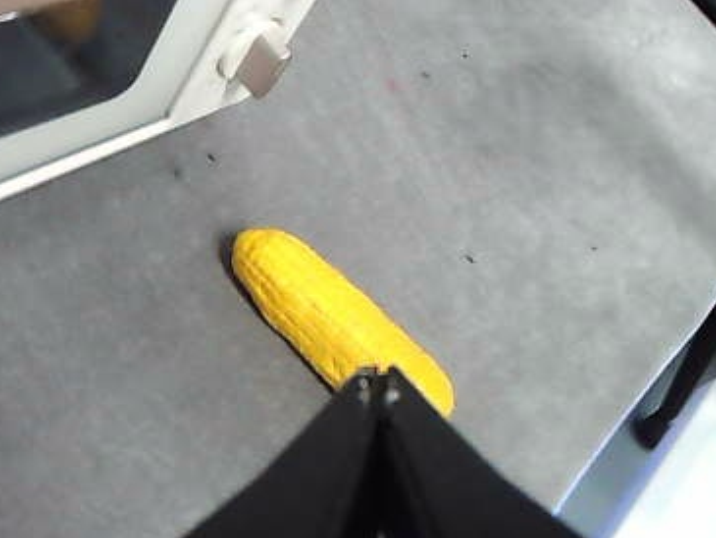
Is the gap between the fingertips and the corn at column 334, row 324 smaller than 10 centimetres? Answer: no
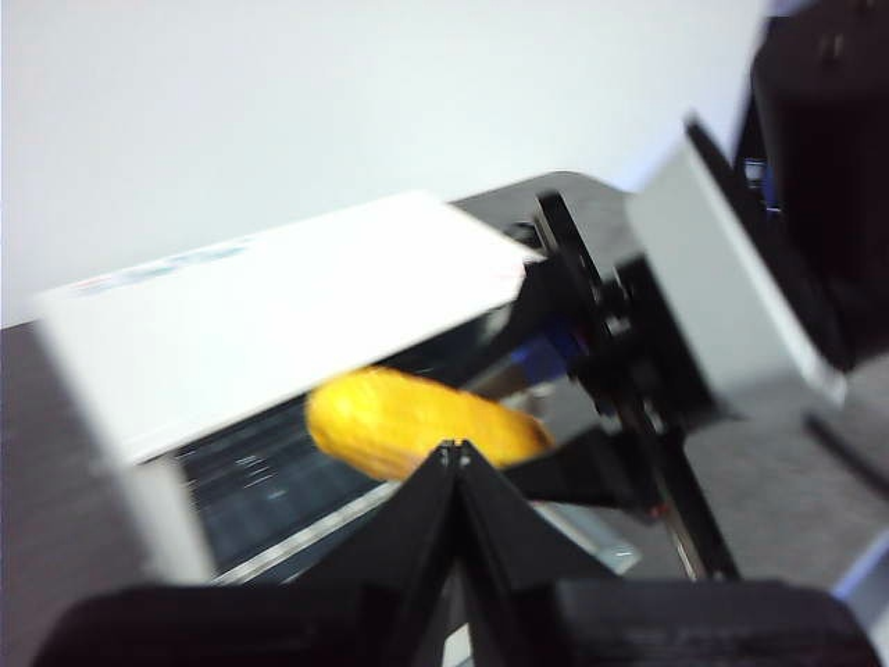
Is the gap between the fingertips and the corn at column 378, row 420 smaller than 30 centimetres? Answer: yes
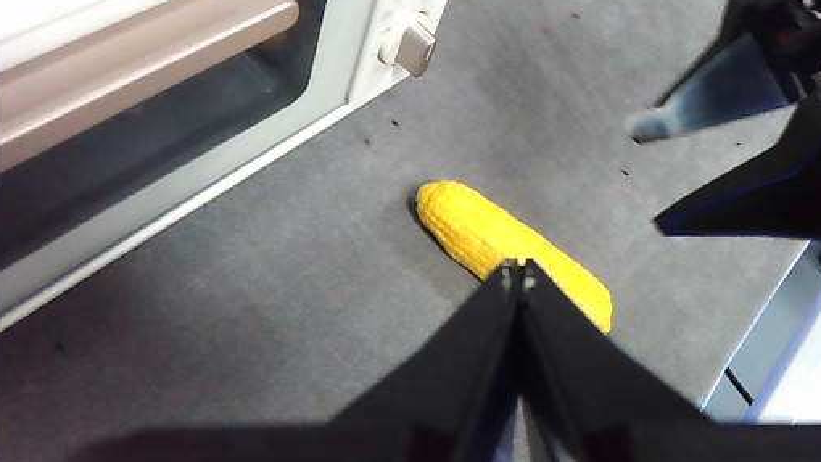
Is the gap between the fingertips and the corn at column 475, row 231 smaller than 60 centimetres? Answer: yes
